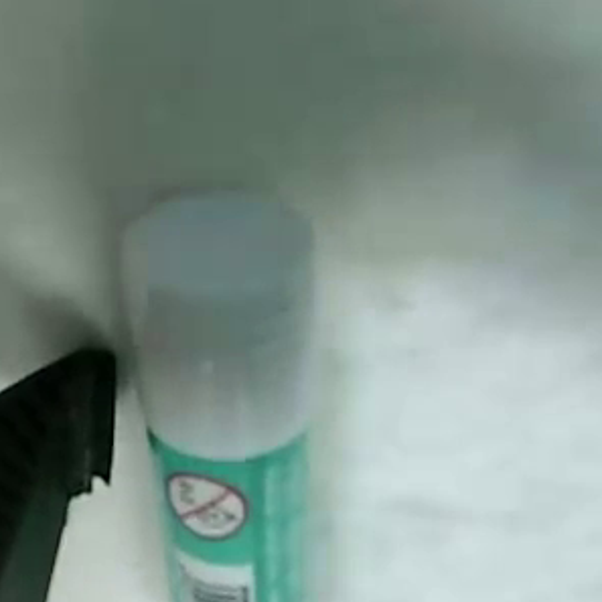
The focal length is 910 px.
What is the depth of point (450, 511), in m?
0.12
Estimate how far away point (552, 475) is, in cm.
11.9
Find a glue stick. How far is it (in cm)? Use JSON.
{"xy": [217, 282], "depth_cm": 9.9}
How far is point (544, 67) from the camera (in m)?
0.09
